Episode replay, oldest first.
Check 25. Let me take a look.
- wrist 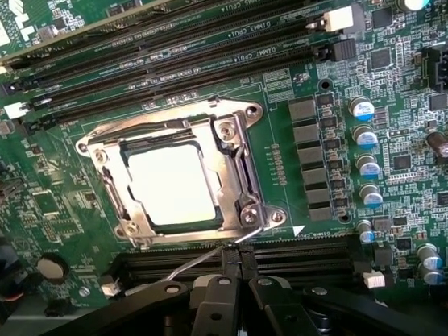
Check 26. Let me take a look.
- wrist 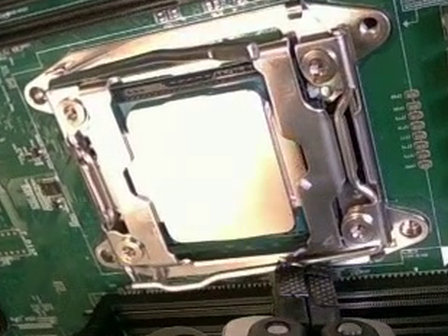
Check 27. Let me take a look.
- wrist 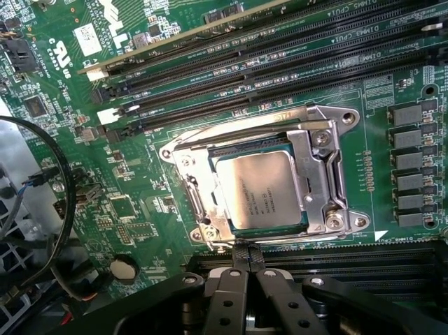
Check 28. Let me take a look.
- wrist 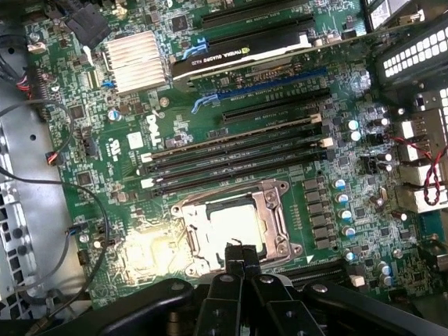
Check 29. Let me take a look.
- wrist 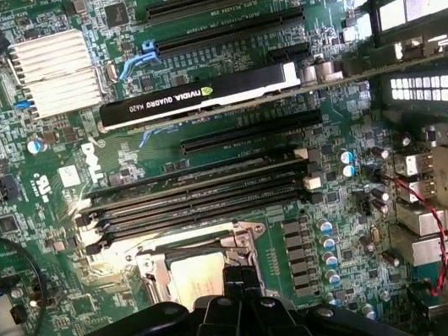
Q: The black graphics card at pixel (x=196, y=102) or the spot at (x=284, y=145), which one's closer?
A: black graphics card at pixel (x=196, y=102)
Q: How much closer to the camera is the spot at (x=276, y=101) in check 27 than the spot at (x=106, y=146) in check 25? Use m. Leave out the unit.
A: 0.033
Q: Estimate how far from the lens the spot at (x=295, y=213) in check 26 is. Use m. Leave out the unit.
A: 0.154
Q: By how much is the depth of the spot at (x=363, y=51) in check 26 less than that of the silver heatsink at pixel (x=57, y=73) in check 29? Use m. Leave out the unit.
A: 0.065
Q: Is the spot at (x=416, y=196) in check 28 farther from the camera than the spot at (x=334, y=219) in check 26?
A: Yes.
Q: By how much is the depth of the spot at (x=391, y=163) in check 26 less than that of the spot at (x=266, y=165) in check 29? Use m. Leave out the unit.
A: 0.047
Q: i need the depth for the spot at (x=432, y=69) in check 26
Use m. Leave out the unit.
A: 0.130
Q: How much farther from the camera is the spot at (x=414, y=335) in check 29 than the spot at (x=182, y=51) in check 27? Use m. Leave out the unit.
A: 0.136
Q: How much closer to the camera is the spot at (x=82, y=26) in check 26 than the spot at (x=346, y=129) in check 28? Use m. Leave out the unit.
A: 0.111
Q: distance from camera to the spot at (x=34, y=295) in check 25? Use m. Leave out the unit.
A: 0.253
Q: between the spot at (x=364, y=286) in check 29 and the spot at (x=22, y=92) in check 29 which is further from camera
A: spot at (x=364, y=286) in check 29
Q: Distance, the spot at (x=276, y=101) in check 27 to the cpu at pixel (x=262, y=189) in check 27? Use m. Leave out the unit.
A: 0.045
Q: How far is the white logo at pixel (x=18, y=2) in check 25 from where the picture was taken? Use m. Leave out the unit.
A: 0.143
